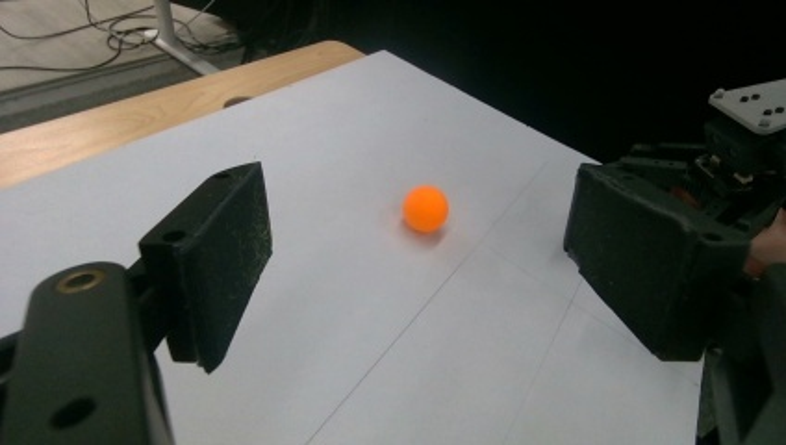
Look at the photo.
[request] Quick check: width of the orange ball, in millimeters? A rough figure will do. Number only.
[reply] 38
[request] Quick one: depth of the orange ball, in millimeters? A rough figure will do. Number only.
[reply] 339
